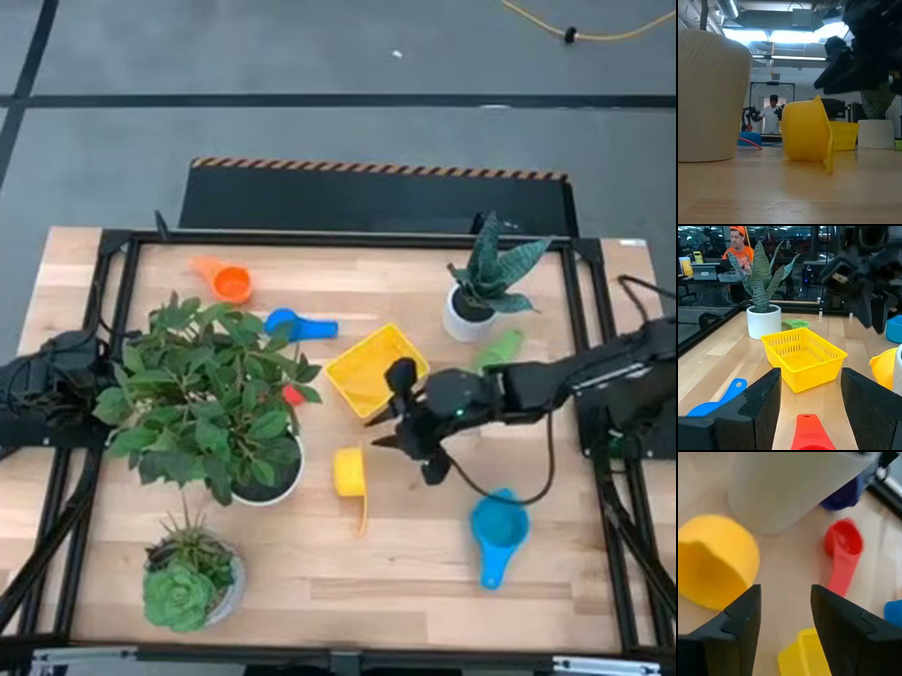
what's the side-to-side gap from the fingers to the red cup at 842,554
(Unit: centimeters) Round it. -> 9 centimeters right
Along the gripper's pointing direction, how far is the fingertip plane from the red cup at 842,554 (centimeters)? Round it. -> 17 centimeters
